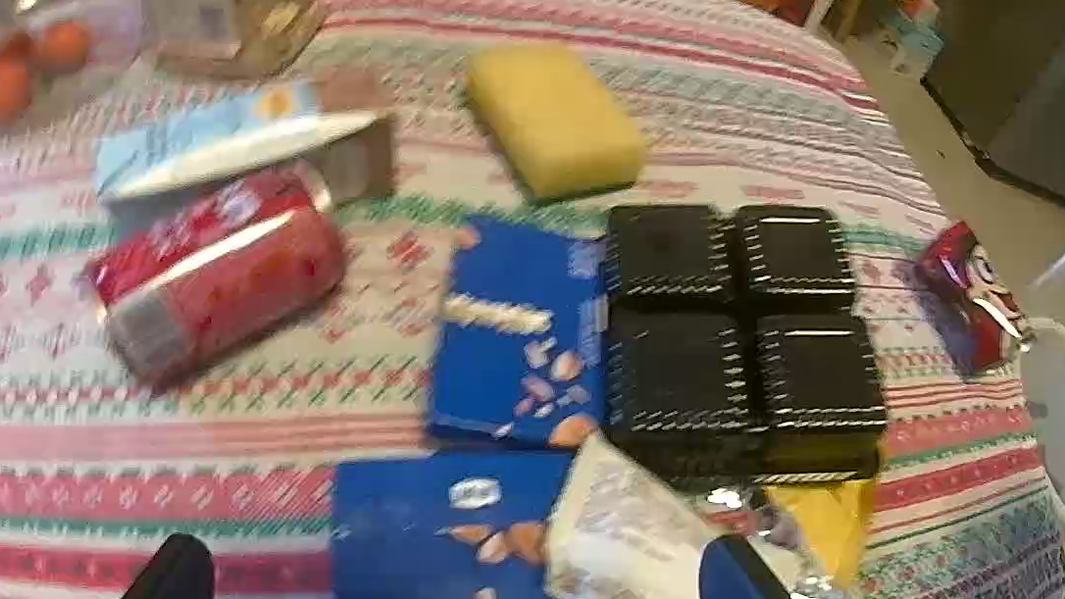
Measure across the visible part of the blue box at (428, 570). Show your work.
Real span ≈ 6.0 cm
Edge pixels: (332, 576), (539, 564)
Span in the image = √((539 - 332)² + (576 - 564)²) = 207 px
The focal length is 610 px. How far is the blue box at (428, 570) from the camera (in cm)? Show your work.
Depth = focal length · real span / span in the image = 610 · 6.0 / 207 = 17.7 cm
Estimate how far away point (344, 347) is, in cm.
21.9
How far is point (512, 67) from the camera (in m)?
0.267
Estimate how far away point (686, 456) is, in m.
0.184
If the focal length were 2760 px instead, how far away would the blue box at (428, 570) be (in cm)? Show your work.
Depth = focal length · real span / span in the image = 2760 · 6.0 / 207 = 80.0 cm
